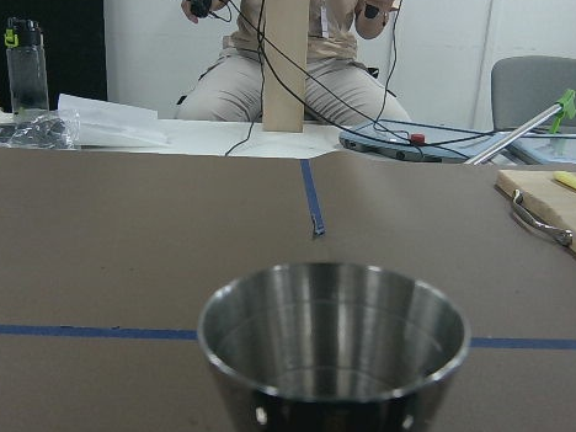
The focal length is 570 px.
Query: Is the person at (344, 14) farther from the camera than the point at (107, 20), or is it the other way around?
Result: The point at (107, 20)
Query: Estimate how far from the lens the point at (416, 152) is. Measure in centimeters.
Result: Approx. 109.5cm
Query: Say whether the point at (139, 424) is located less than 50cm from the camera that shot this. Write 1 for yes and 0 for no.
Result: 1
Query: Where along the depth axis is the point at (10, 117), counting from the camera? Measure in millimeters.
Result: Approx. 1220mm
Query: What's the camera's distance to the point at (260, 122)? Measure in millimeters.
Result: Approx. 1476mm
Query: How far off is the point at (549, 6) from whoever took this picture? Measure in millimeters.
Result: Approx. 2550mm
